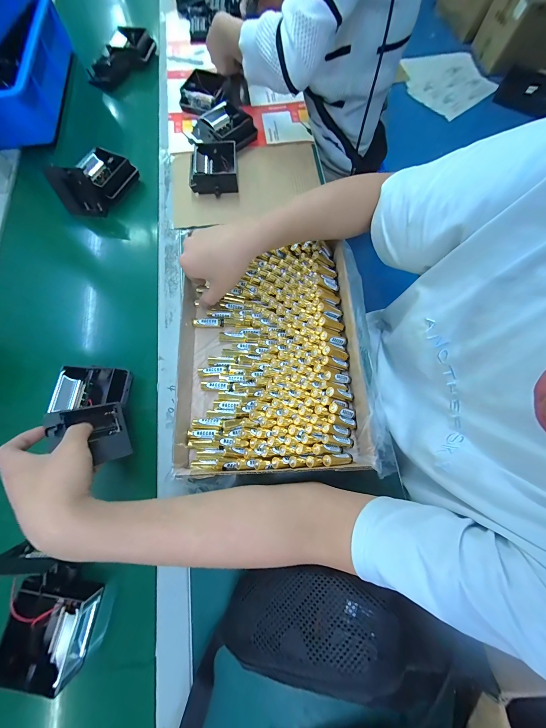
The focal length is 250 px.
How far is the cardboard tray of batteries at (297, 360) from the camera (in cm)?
39.0
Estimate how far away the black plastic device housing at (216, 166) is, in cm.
50.0
